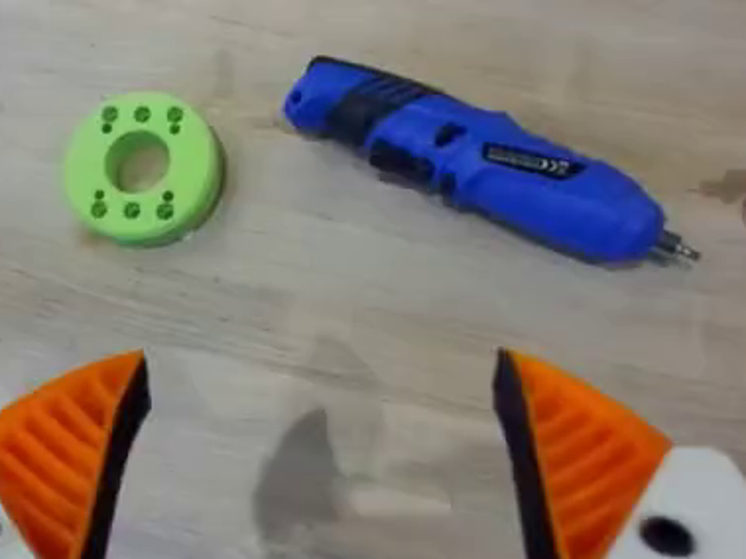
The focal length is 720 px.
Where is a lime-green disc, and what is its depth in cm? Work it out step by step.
Position in the image: (146, 217)
Endpoints: (65, 169), (221, 169)
Span in the image = 221 - 65 = 156 px
True span ≈ 8.9 cm
Depth = focal length · true span / span in the image = 720 · 8.9 / 156 = 41.1 cm
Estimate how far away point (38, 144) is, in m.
0.43
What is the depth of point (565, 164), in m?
0.35
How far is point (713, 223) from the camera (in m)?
0.39
